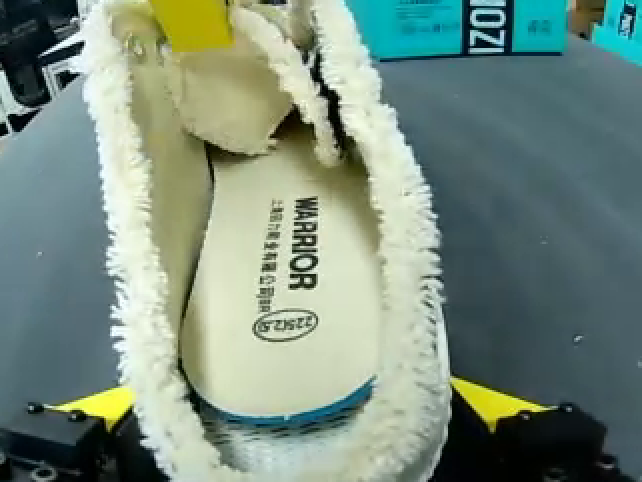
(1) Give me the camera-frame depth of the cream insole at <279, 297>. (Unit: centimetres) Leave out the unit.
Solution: 11.4
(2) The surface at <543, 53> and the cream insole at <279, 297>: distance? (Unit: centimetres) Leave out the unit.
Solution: 41.3
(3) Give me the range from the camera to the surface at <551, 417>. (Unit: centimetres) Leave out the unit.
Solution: 7.0
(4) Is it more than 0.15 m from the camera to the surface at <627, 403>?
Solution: No.
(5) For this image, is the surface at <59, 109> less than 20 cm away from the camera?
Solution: No.
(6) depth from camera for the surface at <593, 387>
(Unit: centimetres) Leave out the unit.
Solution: 10.5
